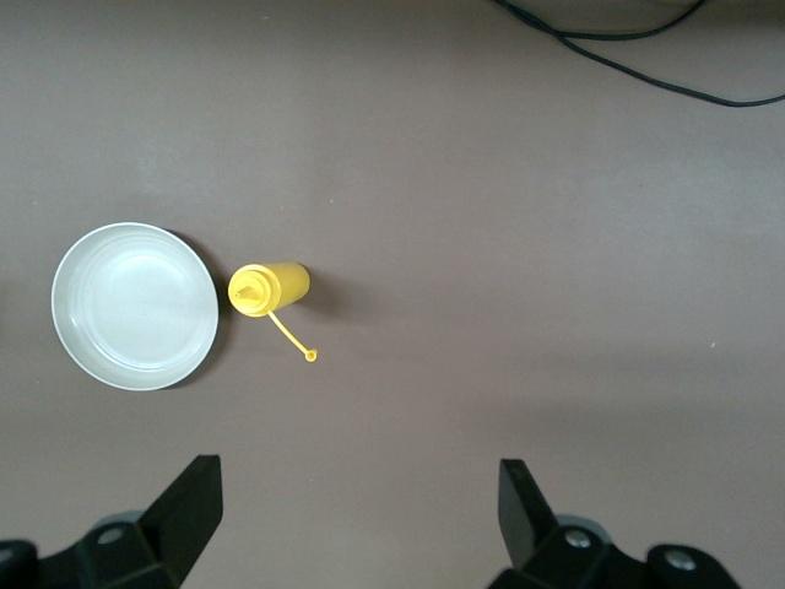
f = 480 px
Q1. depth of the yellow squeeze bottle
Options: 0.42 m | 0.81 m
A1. 0.42 m

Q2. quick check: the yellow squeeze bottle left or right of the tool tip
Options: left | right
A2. left

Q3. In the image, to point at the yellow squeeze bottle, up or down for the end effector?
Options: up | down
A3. up

